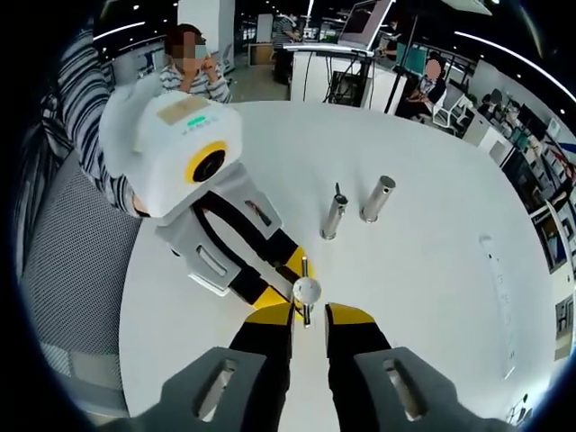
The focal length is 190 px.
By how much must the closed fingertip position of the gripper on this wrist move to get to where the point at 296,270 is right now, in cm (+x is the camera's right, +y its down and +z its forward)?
(-0.7, -2.3, 1.9)

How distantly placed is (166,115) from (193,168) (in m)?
0.030

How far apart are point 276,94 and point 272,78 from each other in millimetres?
1074

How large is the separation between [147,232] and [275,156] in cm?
22.9

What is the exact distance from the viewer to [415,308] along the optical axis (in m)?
0.171

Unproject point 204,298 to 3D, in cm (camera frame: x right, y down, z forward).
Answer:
(-9.6, 7.9, 16.4)

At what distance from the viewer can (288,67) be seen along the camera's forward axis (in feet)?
8.665

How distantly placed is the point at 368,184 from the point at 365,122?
234mm

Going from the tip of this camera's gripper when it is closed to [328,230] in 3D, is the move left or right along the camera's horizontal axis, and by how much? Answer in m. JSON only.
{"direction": "right", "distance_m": 0.027}

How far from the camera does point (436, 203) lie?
0.269 metres

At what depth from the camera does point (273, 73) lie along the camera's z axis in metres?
3.080

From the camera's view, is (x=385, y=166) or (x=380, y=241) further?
(x=385, y=166)

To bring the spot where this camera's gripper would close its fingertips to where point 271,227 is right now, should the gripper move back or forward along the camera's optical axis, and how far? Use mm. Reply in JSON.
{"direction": "forward", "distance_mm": 21}

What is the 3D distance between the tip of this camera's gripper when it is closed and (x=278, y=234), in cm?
5.9

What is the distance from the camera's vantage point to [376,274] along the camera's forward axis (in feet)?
0.637

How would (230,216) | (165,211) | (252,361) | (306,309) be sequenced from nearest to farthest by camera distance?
(252,361), (165,211), (306,309), (230,216)

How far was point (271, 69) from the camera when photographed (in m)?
3.388

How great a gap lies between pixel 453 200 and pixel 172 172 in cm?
41.5

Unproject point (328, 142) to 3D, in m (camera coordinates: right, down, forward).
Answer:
(0.052, -0.144, 0.331)

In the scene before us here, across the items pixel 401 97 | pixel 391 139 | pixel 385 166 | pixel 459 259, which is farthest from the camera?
pixel 401 97

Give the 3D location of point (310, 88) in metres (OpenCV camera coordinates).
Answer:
(0.106, -1.395, 1.669)

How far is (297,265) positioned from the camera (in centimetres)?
14.5

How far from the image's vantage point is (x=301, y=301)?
0.375 ft

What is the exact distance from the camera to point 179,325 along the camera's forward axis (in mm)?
142

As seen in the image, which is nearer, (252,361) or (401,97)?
(252,361)

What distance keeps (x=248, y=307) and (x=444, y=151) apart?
0.582 meters

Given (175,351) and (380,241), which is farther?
(380,241)
